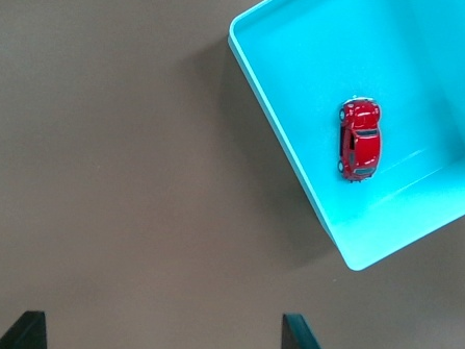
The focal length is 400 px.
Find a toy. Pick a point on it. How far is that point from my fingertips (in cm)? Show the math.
Where the fingertips would meet: at (167, 323), depth ~ 16.4 cm
Toy: at (359, 113), depth ~ 50.2 cm
Ahead = object depth - fingertip depth = 50.2 - 16.4 = 33.8 cm
Right of the fingertips ~ 21.8 cm
Down from the fingertips ~ -13.9 cm
Total distance = sqrt(ahead**2 + right**2 + down**2) = sqrt(33.8**2 + 21.8**2 + (-13.9)**2) = 42.6 cm
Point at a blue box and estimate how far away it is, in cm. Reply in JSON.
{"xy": [386, 24], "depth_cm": 49.0}
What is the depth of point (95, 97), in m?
0.501
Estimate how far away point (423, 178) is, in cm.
54.9
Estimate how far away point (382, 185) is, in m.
0.549
